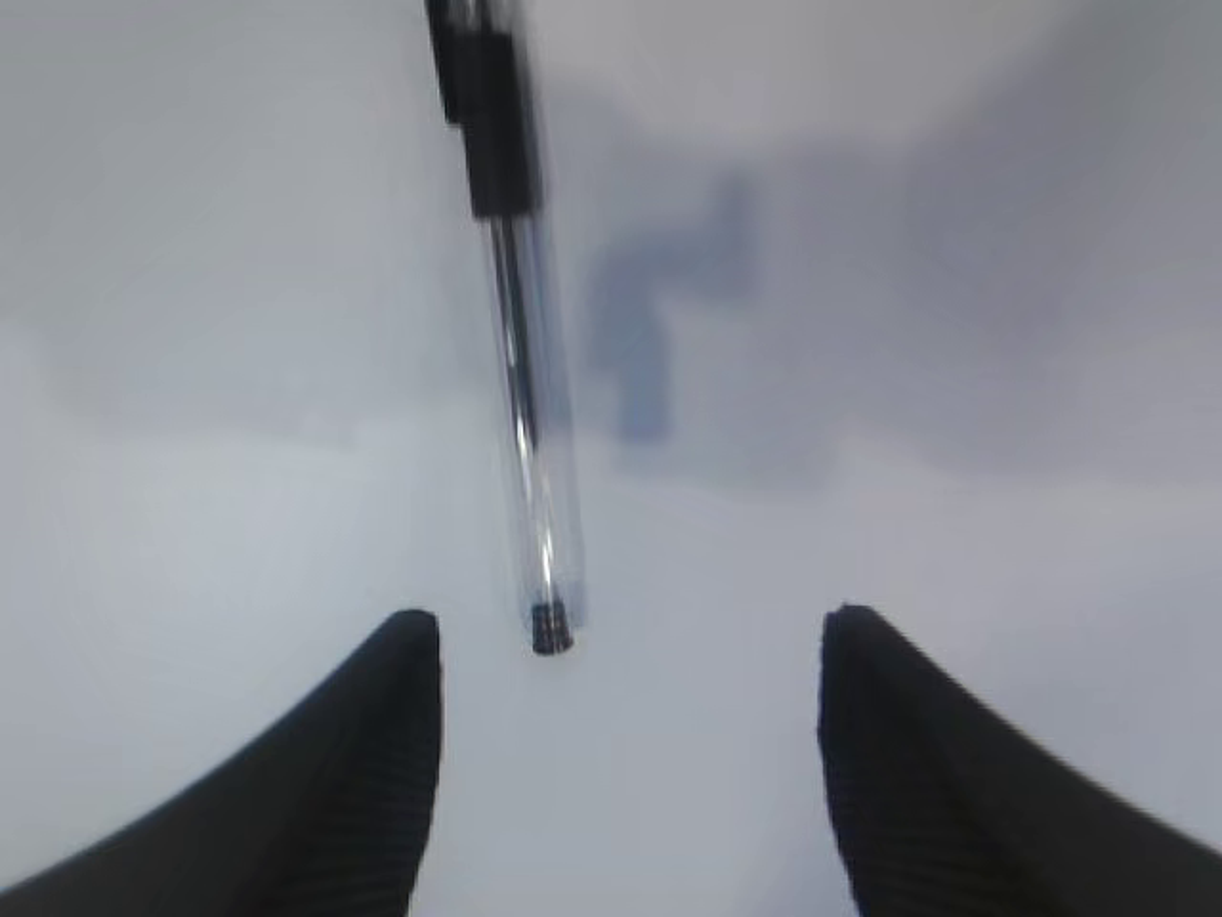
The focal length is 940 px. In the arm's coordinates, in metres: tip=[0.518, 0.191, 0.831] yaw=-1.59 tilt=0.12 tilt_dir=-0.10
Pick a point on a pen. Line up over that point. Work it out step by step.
Pen: at (482, 77)
Where the gripper would land: (622, 517)
Error right in the image ~ -0.023 m
Error up in the image ~ 0.078 m
Image right, in the arm's axes = (cos(yaw), sin(yaw)) = (cos(-1.59), sin(-1.59)) = (-0.019, -1.000)
Image up, in the arm's axes = (-sin(yaw), cos(yaw)) = (1.000, -0.019)
Move = error right * image right + error up * image up = -0.023 * (-0.019, -1.000) + 0.078 * (1.000, -0.019) = (0.078, 0.022) m
Target = tip + move = (0.518, 0.191) + (0.078, 0.022) = (0.596, 0.213) m
Length of the move = sqrt(0.078**2 + 0.022**2) = 0.081 m
Lined up before the move (within 0.02 m)? 0.081 >= 0.02, so no
